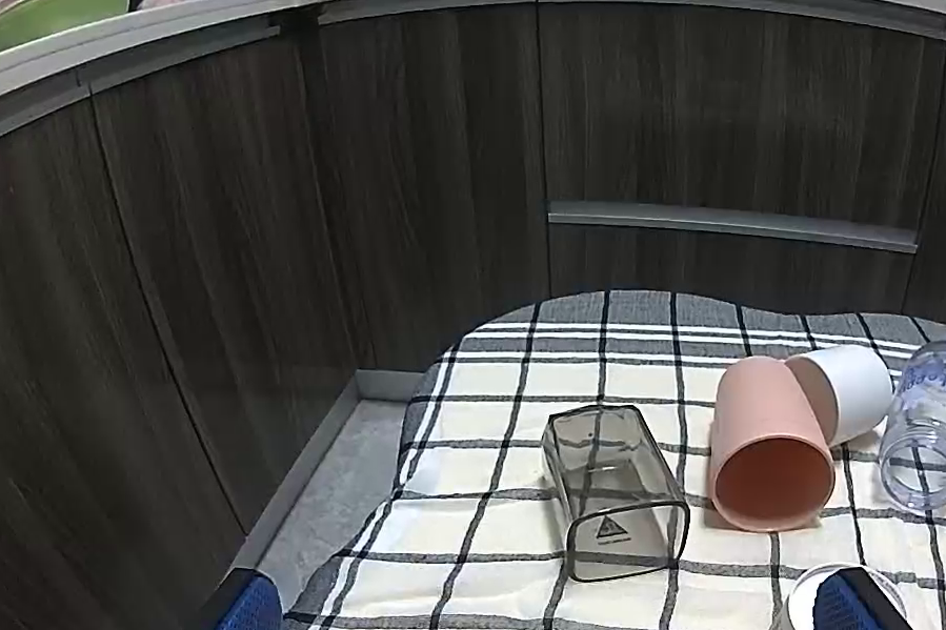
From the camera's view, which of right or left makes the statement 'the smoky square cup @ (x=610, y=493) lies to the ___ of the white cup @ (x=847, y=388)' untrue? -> Right.
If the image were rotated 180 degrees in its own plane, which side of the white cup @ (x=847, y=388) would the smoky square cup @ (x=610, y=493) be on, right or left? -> Right.
